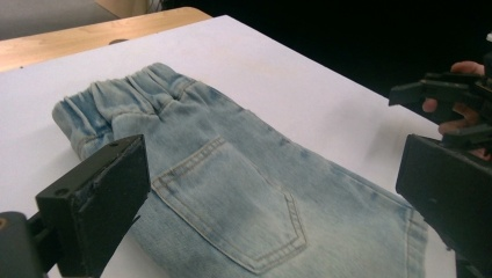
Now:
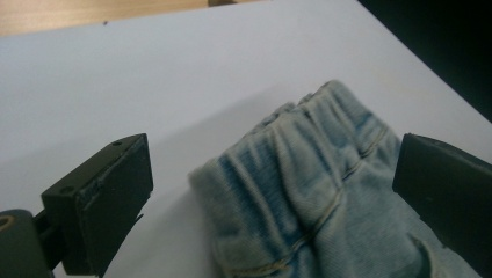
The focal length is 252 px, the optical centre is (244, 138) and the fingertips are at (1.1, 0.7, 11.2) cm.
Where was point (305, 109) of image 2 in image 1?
[127, 78]
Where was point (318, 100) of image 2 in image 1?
[138, 73]
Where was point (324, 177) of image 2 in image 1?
[131, 104]
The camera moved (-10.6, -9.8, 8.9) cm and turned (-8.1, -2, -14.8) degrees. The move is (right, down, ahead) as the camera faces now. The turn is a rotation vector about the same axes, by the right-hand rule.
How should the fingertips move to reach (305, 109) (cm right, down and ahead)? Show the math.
In image 1: (127, 78)
Lens distortion: small
With the camera's turn undone = (127, 78) rotated by (8.1, 2, 14.8) degrees = (156, 12)
Disparity in x = 156 - 305 = -149 px
Pixels from centre = 156 - 244 = -88 px
Depth = (focal length * move right - pixels from centre * move ahead) / disparity = (252 * (-10.6) - (-88) * 8.9) / (-149) = (-2671.2 - (-783.2)) / (-149) = -1888 / (-149) = 12.7 cm
Right of the camera = (x - centre x) * depth / focal length = (305 - 244) * 12.7 / 252 = 3.1 cm
Down from the camera = (y - centre y) * depth / focal length = (109 - 138) * 12.7 / 252 = -1.5 cm
From the fingertips = (right, down, depth) - fingertips = (3.1, -1.5, 12.7) - (1.1, 0.7, 11.2) = (2.0, -2.2, 1.5) cm
Between the fingers? no
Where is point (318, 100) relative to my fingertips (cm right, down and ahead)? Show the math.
In image 1: (138, 73)
Lens distortion: small
With the camera's turn undone = (138, 73) rotated by (8.1, 2, 14.8) degrees = (168, 9)
Disparity in x = 168 - 318 = -150 px
Pixels from centre = 168 - 244 = -76 px
Depth = (focal length * move right - pixels from centre * move ahead) / disparity = (252 * (-10.6) - (-76) * 8.9) / (-150) = (-2671.2 - (-676.4)) / (-150) = -1994.8 / (-150) = 13.3 cm
Right of the camera = (x - centre x) * depth / focal length = (318 - 244) * 13.3 / 252 = 3.9 cm
Down from the camera = (y - centre y) * depth / focal length = (100 - 138) * 13.3 / 252 = -2.0 cm
From the fingertips = (right, down, depth) - fingertips = (3.9, -2.0, 13.3) - (1.1, 0.7, 11.2) = (2.8, -2.7, 2.1) cm
Between the fingers? no
